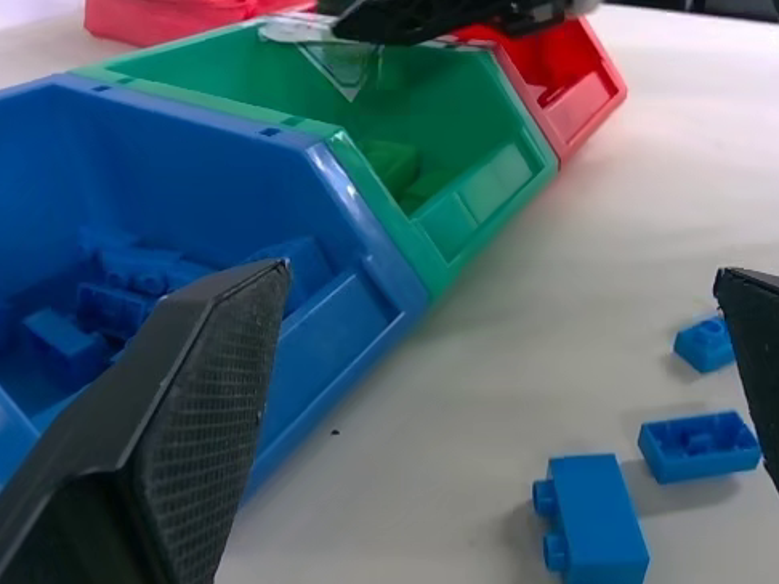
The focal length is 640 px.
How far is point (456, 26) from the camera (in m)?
0.273
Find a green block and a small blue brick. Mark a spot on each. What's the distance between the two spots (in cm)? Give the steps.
Green block: pixel (438, 143), depth: about 32.7 cm
Small blue brick: pixel (702, 445), depth: about 19.4 cm
Difference across the image: about 14.3 cm
Depth difference = 32.7 - 19.4 = 13.3 cm
Total distance = sqrt(difference across the image^2 + depth difference^2) = sqrt(14.3^2 + 13.3^2) = 19.5 cm
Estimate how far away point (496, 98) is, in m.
0.299
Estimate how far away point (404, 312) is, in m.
0.208
